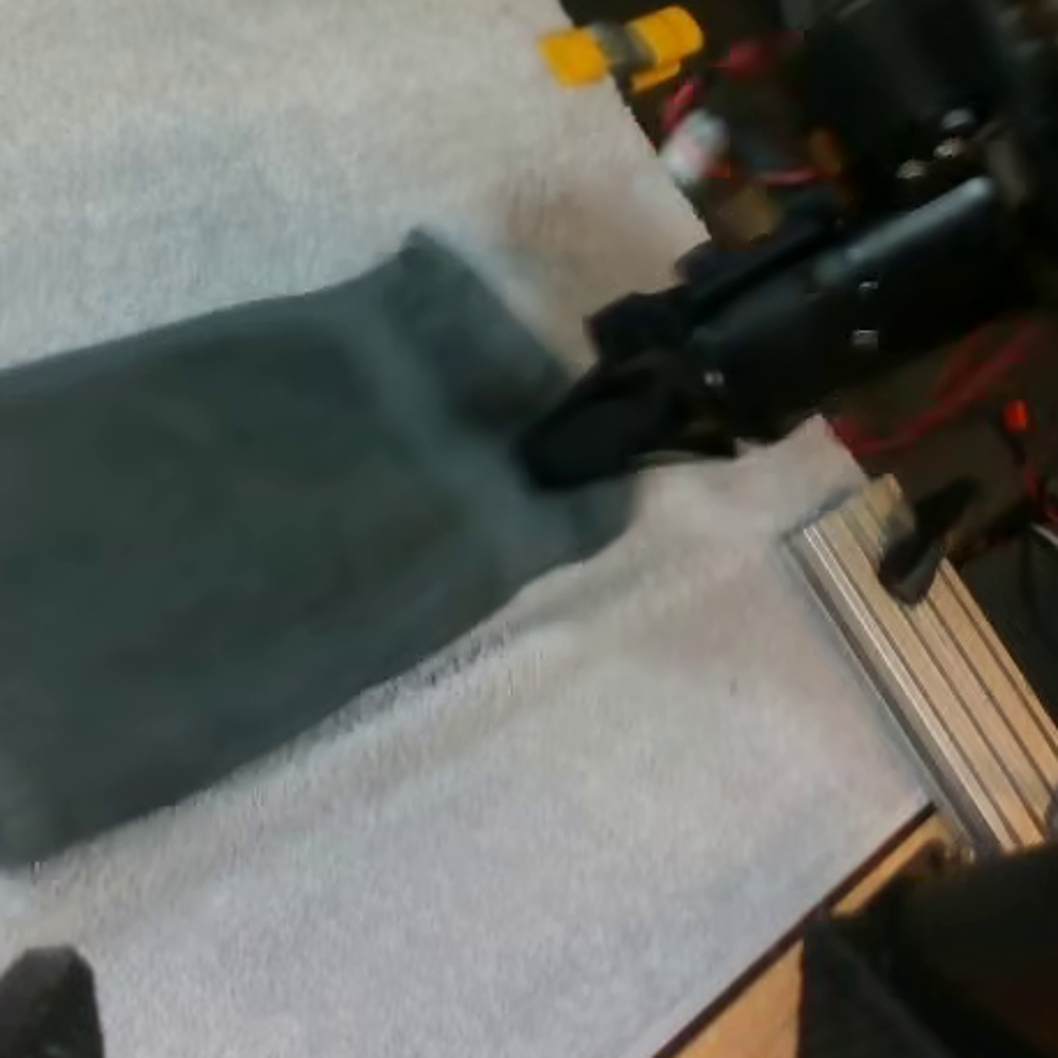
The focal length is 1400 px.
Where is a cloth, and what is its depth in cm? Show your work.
Location: (121, 562)
Endpoints: (139, 338), (313, 723)
Size in the image = sqrt((313 - 139)^2 + (723 - 338)^2) = 422 px
Actual size: about 14.2 cm
Distance from the camera = focal length * actual size / size in the image = 1400 * 14.2 / 422 = 47.1 cm
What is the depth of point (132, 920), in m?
0.402
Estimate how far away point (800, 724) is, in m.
0.571
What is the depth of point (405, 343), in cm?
53.7
